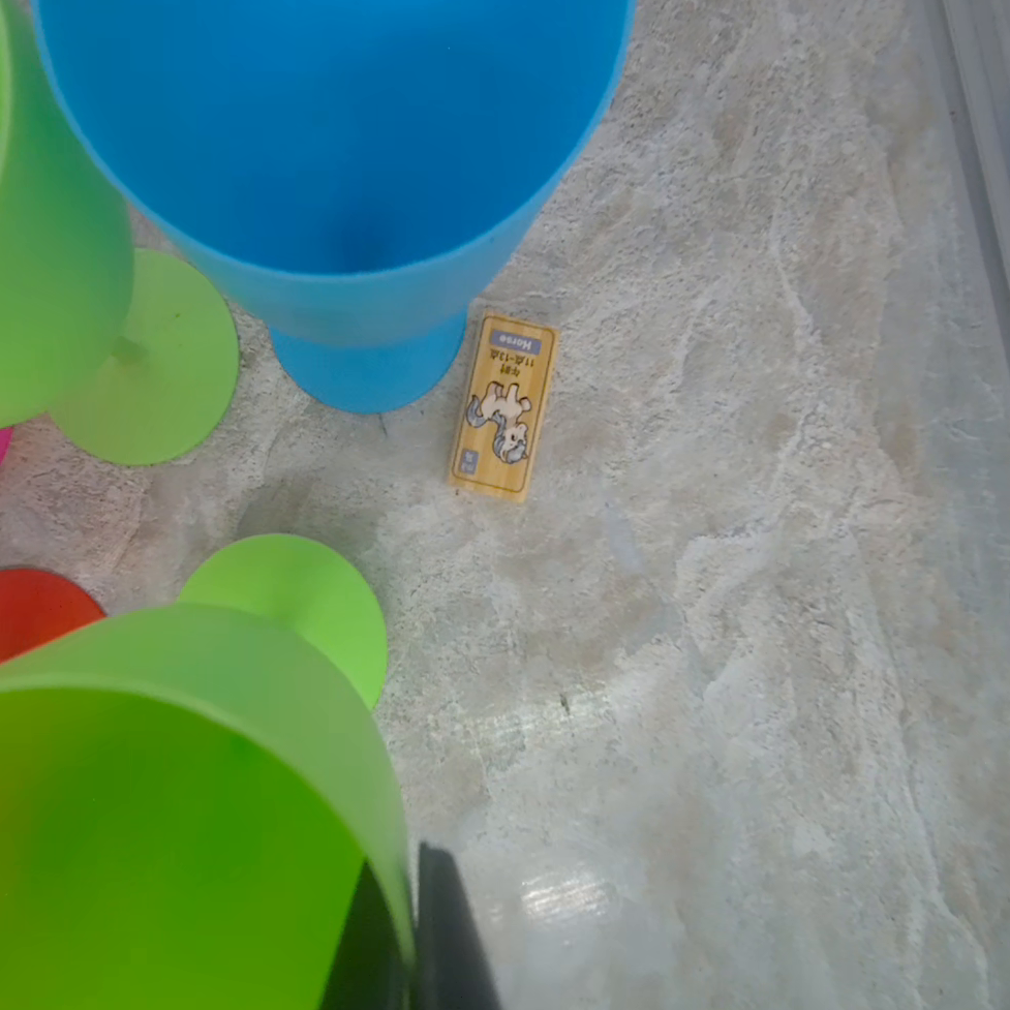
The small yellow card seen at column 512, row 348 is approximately 1.1 in in width.
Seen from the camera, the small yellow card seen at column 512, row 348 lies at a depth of 9.7 in.
